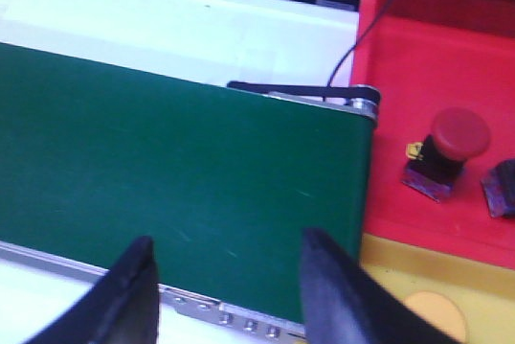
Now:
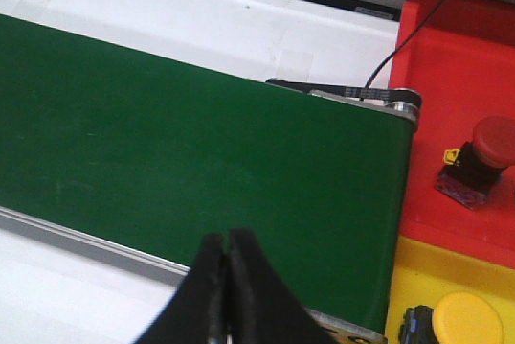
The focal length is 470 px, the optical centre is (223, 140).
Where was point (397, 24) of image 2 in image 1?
[357, 15]
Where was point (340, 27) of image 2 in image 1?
[301, 21]
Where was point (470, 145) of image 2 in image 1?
[431, 138]
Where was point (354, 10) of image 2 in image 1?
[315, 2]
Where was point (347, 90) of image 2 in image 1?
[306, 90]
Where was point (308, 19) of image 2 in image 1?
[269, 15]
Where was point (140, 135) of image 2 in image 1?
[96, 151]
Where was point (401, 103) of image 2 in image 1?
[360, 101]
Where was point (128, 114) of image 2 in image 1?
[83, 130]
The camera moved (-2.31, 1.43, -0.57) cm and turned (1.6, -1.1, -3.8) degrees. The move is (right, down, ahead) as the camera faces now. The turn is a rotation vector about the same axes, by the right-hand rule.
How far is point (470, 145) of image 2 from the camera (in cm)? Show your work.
Same point in image 1: (431, 138)
Lens distortion: small
With the camera's turn undone = (431, 138) rotated by (-1.6, 1.1, 3.8) degrees = (441, 165)
Shift in x = 441 - 470 = -29 px
Pixels from centre = 441 - 223 = 218 px
Depth = (focal length * move right - pixels from centre * move ahead) / shift = (470 * (-2.31) - 218 * (-0.57)) / (-29) = (-1085.7 - (-124.26)) / (-29) = -961.44 / (-29) = 33.2 cm
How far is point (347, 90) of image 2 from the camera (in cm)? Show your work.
Same point in image 1: (306, 90)
Lens distortion: small
With the camera's turn undone = (306, 90) rotated by (-1.6, 1.1, 3.8) degrees = (318, 109)
Shift in x = 318 - 347 = -29 px
Pixels from centre = 318 - 223 = 95 px
Depth = (focal length * move right - pixels from centre * move ahead) / shift = (470 * (-2.31) - 95 * (-0.57)) / (-29) = (-1085.7 - (-54.15)) / (-29) = -1031.55 / (-29) = 35.6 cm
